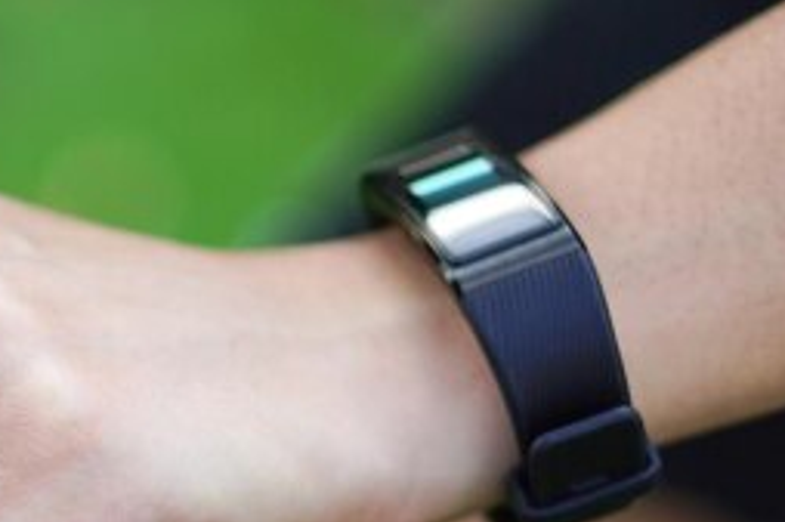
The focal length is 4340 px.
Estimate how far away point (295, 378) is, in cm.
63.1
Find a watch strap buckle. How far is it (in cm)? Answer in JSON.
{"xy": [579, 474], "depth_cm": 63.3}
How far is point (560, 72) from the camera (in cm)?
92.0
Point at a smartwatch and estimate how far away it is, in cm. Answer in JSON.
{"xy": [526, 325], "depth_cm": 62.6}
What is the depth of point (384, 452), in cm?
63.3
